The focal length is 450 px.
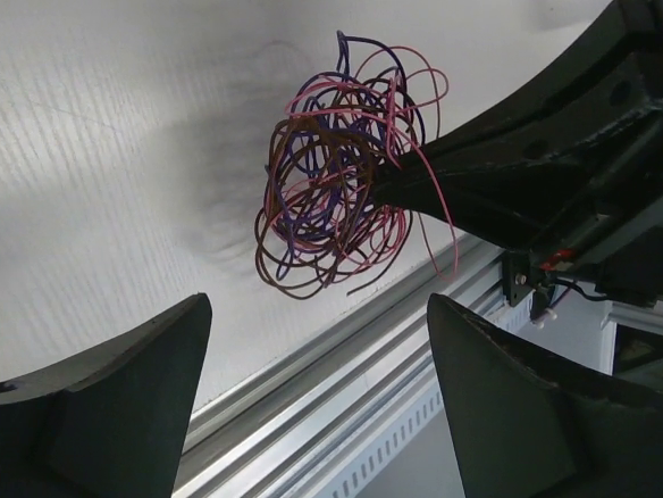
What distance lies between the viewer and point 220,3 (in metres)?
0.227

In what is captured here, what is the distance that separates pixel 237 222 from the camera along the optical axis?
0.256 m

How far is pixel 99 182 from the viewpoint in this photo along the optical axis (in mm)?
201

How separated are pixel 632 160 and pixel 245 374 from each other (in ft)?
0.757

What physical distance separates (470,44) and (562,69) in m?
0.231

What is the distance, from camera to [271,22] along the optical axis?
24.8 cm

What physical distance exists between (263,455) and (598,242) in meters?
0.244

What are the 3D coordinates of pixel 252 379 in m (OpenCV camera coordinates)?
(-0.053, 0.085, 0.286)

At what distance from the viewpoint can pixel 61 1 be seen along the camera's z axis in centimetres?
18.0

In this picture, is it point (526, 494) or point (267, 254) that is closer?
point (526, 494)

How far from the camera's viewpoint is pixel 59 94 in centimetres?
18.5

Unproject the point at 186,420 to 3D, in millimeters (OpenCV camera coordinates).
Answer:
(-42, 48, 123)

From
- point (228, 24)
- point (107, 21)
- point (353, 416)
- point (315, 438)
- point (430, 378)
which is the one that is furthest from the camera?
point (430, 378)

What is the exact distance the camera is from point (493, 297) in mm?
494

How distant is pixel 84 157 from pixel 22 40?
0.049 metres

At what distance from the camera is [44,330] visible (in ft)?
0.642

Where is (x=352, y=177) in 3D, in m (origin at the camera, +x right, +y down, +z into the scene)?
(0.008, -0.034, 0.219)

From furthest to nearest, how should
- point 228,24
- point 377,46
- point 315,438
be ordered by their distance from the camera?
point 315,438 > point 377,46 > point 228,24

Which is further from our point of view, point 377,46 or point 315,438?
point 315,438

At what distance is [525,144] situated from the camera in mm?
182

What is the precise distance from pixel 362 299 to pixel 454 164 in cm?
16.6

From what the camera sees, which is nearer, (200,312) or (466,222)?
(200,312)

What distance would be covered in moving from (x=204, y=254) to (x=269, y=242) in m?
0.041
